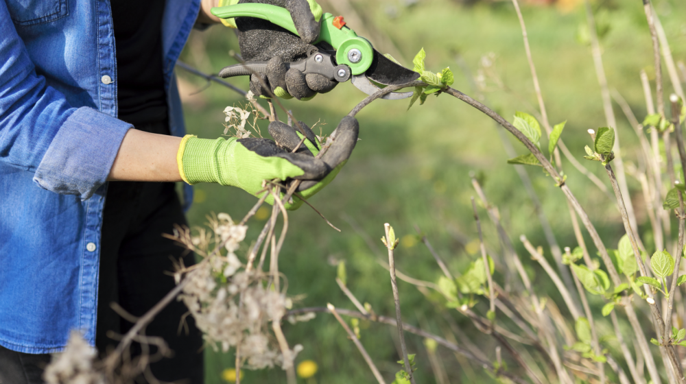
width (the gardening glove @ (268, 159))	84 millimetres
farther one between the shear blade @ (374, 88) and the gardening glove @ (268, 159)	the shear blade
the gardening glove @ (268, 159) distance from the shear blade @ (374, 88)	208 millimetres
